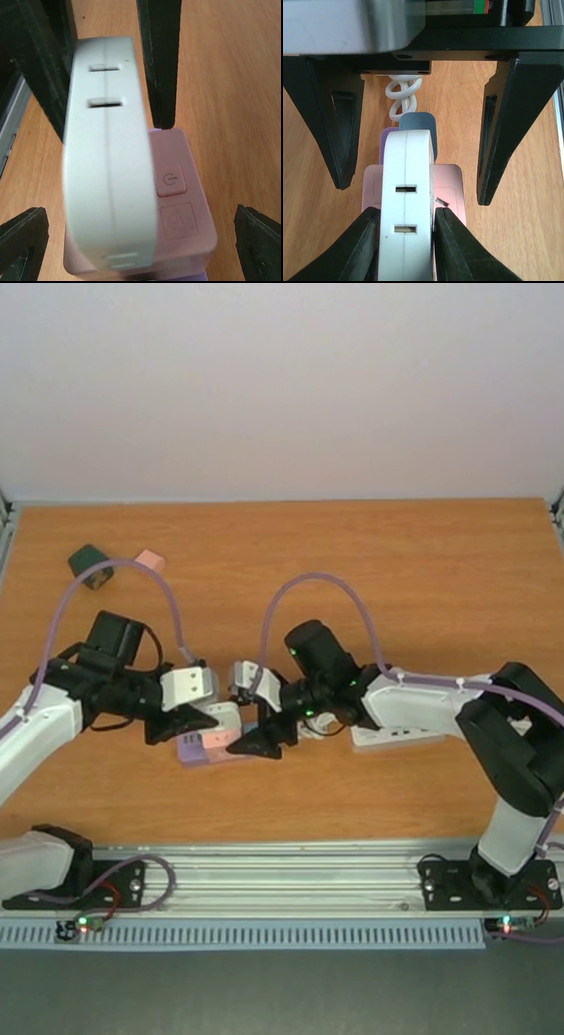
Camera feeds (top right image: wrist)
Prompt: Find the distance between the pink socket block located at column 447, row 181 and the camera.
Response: 14 cm

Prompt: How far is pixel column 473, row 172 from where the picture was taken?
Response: 24 cm

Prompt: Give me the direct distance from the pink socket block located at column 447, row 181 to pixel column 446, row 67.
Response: 19 cm

